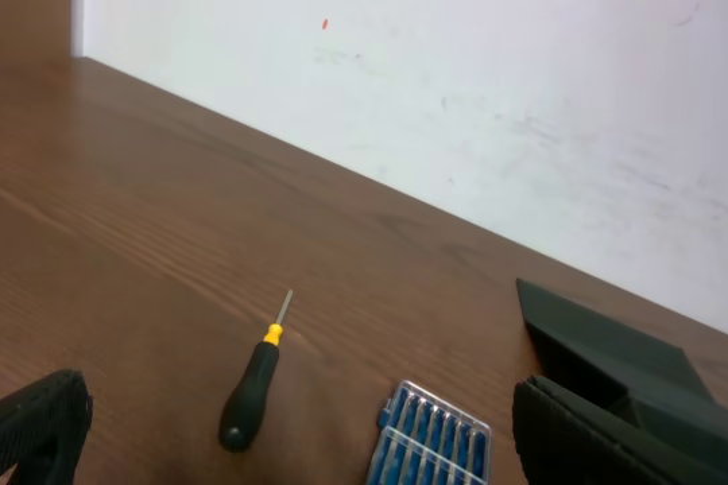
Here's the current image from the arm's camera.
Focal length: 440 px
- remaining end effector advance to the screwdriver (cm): 11.1
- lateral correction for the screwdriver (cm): left by 3.5
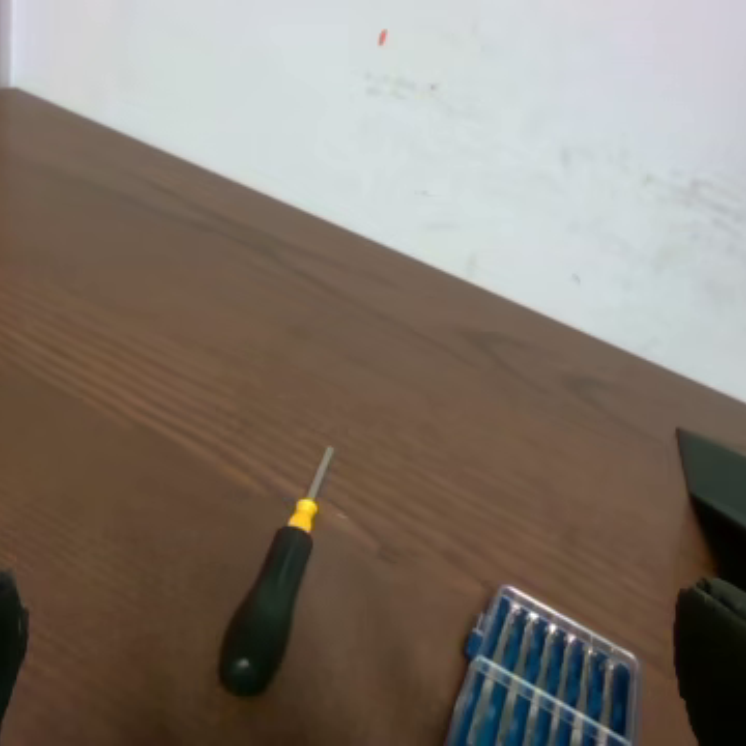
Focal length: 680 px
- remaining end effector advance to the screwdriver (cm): 11.5
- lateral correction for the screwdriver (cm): left by 3.6
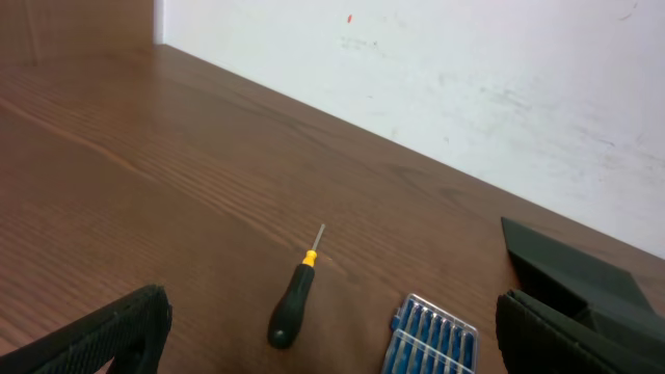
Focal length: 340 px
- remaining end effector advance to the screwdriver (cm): 12.0
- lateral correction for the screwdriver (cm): left by 3.5
